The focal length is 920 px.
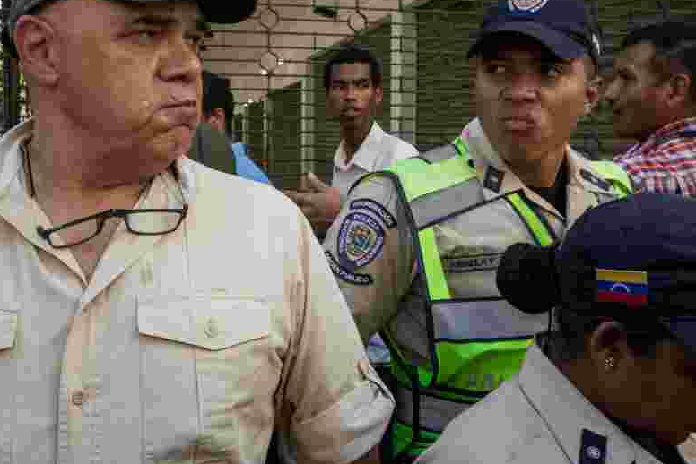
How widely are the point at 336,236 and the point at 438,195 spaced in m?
0.28

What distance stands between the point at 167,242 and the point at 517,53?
111cm

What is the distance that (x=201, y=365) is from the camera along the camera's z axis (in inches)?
66.7

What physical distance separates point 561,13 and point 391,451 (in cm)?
122

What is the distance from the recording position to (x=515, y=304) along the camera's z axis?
6.15 feet

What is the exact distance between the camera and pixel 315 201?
2978 mm

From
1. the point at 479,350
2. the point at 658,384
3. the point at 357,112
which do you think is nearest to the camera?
the point at 658,384

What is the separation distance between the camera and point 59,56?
5.66 feet

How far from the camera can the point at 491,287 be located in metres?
2.22

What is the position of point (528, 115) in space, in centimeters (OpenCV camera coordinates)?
(46, -30, 233)

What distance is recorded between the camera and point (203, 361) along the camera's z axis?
170 cm

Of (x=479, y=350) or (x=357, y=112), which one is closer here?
(x=479, y=350)

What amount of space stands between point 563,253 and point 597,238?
0.32 feet

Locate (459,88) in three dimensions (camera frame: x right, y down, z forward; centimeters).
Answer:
(83, -107, 680)

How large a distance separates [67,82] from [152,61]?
0.16 metres

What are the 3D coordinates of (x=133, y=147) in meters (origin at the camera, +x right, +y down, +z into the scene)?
(-0.41, -0.16, 1.76)

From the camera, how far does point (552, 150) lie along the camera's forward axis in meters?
2.43

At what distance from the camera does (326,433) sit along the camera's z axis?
1.83m

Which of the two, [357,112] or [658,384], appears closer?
[658,384]

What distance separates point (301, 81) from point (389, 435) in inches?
333

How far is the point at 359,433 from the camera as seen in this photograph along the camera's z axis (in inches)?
72.9

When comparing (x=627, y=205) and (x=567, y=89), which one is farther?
(x=567, y=89)

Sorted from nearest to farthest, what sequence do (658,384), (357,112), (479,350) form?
(658,384) < (479,350) < (357,112)
